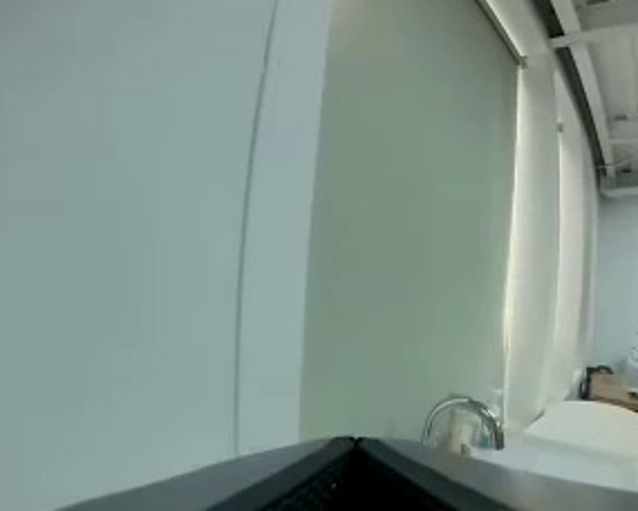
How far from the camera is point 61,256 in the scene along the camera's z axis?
259 millimetres

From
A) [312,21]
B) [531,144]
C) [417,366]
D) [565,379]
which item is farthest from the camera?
[565,379]

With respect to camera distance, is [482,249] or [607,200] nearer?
[482,249]

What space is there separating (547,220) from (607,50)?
1370mm

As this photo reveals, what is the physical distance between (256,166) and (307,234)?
0.109 metres

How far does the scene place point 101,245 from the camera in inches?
11.10

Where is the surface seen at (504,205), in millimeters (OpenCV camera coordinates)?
(826, -235, 1371)

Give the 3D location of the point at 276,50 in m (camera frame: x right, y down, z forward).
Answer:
(-0.058, -0.259, 0.398)

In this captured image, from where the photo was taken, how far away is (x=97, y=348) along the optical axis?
278 millimetres

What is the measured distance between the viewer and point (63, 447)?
0.815 ft

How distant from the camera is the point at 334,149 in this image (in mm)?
657

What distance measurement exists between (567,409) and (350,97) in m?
1.911

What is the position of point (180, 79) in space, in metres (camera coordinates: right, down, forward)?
(-0.145, -0.180, 0.322)

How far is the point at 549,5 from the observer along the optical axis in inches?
52.43

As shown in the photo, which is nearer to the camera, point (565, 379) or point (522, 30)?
point (522, 30)

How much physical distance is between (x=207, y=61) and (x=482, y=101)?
1.219 meters

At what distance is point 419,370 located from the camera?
0.898 metres

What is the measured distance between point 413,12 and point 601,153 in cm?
299.3

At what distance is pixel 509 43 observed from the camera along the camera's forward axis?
4.570 feet

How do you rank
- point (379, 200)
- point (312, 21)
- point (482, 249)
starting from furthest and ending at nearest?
1. point (482, 249)
2. point (379, 200)
3. point (312, 21)

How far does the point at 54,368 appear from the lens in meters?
0.251

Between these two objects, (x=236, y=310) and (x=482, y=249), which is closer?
(x=236, y=310)

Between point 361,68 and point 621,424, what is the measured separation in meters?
1.913
